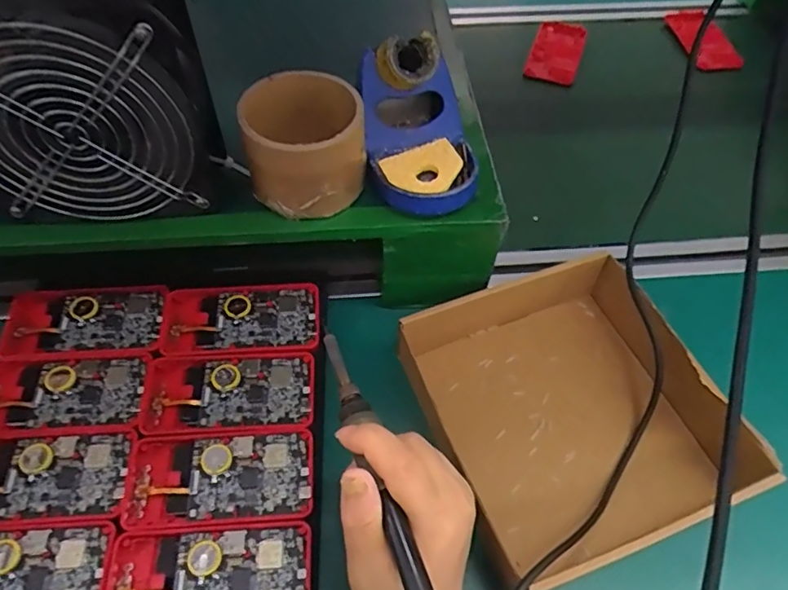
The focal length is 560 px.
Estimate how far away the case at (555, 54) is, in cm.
72.7
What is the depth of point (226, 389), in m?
0.42
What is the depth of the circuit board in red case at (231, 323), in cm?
45.6
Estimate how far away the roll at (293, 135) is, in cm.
38.9
